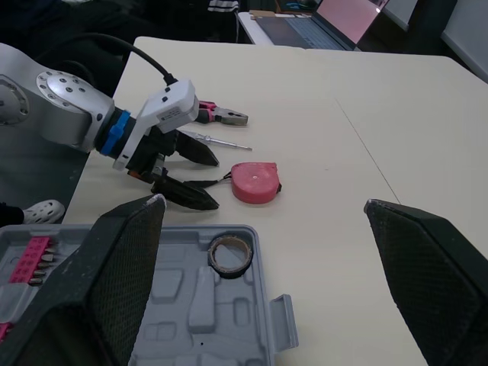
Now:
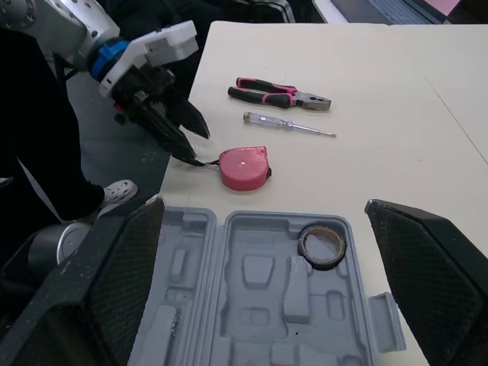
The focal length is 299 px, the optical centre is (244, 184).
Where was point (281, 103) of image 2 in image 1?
[201, 118]
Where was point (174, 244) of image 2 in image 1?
hidden
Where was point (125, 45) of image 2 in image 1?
moved
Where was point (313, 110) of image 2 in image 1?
[231, 125]
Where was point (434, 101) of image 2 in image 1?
[341, 117]
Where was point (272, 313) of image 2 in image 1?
[179, 326]
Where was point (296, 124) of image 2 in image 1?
[214, 138]
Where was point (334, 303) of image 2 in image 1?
[240, 310]
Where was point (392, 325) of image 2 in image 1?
[287, 325]
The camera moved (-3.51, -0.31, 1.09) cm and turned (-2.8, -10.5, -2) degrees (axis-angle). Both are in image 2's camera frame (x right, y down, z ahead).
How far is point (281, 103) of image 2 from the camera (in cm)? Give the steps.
Same point in image 1: (201, 118)
Lens distortion: small
Corrected for the turn = (201, 118) rotated by (2.8, 10.5, 2) degrees = (258, 103)
Shift in x = 258 - 281 = -23 px
Pixels from centre = 258 - 244 = 14 px
Depth = (focal length × move right - pixels from centre × move ahead) / shift = (299 × (-3.51) - 14 × 1.09) / (-23) = (-1049.49 - 15.26) / (-23) = -1064.75 / (-23) = 46.3 cm
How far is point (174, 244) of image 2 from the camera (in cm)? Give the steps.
Same point in image 1: hidden, so can't triangulate
Depth ≈ 28.6 cm
